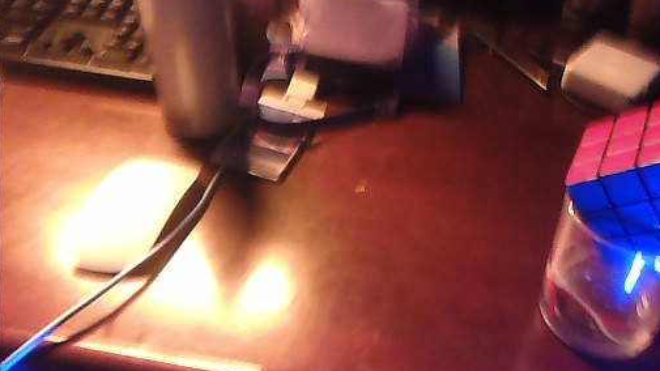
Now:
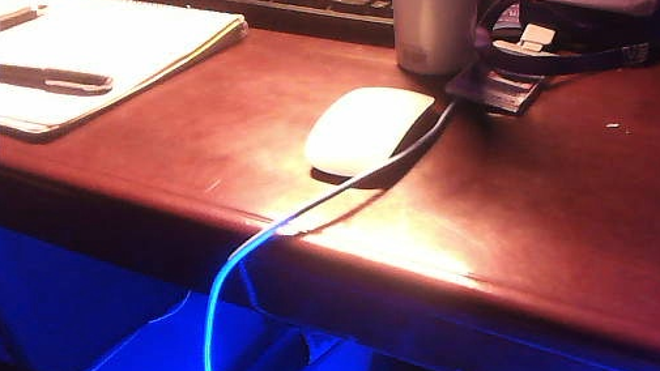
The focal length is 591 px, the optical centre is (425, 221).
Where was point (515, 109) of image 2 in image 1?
[276, 177]
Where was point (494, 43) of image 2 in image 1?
[259, 101]
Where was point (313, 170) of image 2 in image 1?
[76, 267]
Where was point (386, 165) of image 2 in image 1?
[148, 256]
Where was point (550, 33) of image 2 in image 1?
[313, 86]
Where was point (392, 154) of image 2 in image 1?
[155, 244]
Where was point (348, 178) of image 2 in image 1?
[112, 275]
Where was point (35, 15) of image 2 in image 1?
out of view
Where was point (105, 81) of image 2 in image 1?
out of view
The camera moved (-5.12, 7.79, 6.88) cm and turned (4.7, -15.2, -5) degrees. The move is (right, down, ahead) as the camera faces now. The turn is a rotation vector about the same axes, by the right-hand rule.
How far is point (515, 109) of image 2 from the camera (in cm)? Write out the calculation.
In image 1: (276, 177)
Lens distortion: small
Corrected for the turn = (276, 177) rotated by (-4.7, 15.2, 5) degrees = (438, 221)
Parallax in y = 221 - 109 = 112 px
Pixels from centre = 221 - 221 = 0 px
Depth = (focal length × move down - pixels from centre × move ahead) / parallax = (591 × 7.79 - 0 × 6.88) / 112 = (4603.89 - 0) / 112 = 4603.89 / 112 = 41.1 cm
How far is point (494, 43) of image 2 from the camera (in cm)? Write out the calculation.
In image 1: (259, 101)
Lens distortion: small
Corrected for the turn = (259, 101) rotated by (-4.7, 15.2, 5) degrees = (429, 148)
Parallax in y = 148 - 43 = 105 px
Pixels from centre = 148 - 221 = -73 px
Depth = (focal length × move down - pixels from centre × move ahead) / parallax = (591 × 7.79 - (-73) × 6.88) / 105 = (4603.89 - (-502.24)) / 105 = 5106.13 / 105 = 48.6 cm
